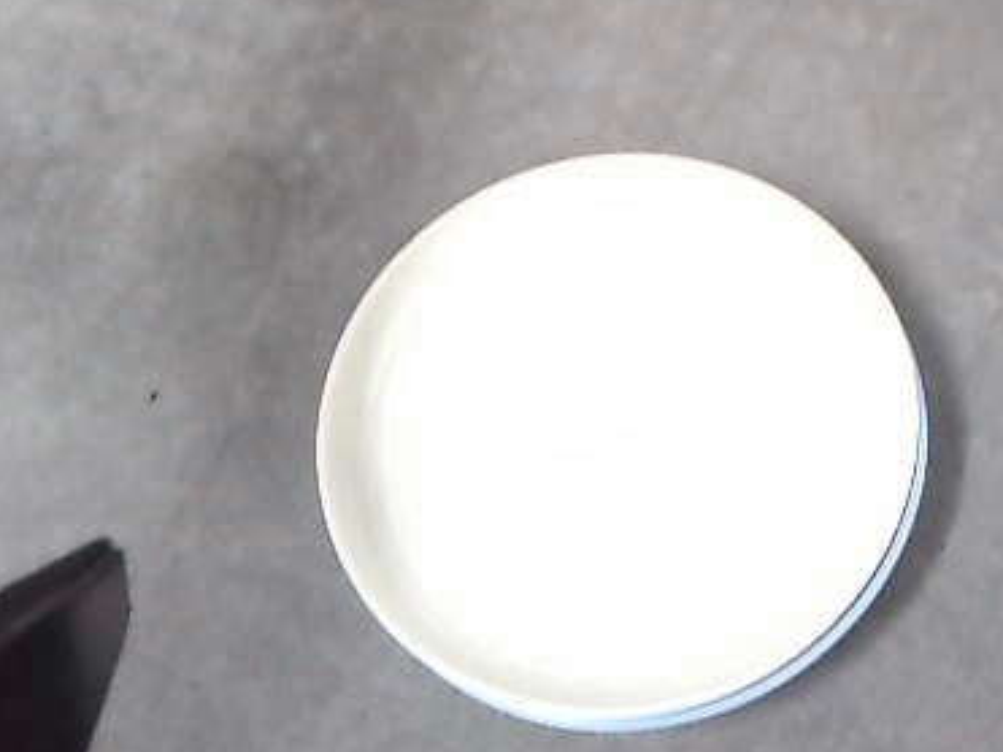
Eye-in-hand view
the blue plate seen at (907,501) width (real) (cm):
21
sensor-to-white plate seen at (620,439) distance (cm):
43
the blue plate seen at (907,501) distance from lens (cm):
38
